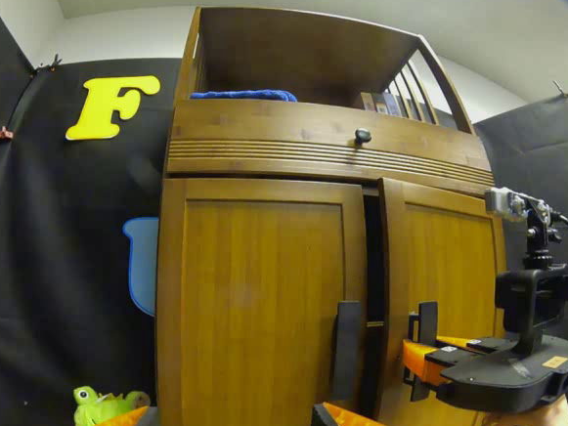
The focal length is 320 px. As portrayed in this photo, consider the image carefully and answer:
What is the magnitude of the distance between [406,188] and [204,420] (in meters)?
0.49

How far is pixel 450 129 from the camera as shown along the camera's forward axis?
54.9cm

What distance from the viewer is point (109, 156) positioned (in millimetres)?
860

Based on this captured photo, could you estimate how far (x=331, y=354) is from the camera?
39.4cm

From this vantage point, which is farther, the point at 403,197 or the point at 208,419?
the point at 403,197

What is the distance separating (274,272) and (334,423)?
0.31 metres

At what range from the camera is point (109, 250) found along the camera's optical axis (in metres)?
0.79

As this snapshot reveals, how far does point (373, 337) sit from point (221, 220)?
0.951ft

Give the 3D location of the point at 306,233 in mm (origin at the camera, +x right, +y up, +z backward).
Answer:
(32, -31, -438)

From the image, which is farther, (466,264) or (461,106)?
(461,106)

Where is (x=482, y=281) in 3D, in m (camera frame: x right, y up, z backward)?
(0.352, -0.114, -0.456)

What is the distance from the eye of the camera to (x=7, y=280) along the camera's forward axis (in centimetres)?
62.5

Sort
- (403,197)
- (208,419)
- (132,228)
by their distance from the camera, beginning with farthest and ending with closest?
(132,228), (403,197), (208,419)

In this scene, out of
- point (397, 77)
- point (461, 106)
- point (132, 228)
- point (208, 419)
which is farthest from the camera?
point (397, 77)

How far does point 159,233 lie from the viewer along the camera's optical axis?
1.295ft

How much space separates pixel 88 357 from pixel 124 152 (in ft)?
2.36

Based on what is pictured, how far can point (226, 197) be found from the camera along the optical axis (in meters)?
0.43

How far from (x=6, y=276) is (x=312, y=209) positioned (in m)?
0.88

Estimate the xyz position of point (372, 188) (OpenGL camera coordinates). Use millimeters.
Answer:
(143, 48, -489)

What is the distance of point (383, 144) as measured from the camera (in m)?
0.51

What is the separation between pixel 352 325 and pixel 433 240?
0.21 m

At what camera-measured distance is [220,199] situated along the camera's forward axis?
42.7 centimetres

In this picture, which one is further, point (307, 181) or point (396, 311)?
point (307, 181)
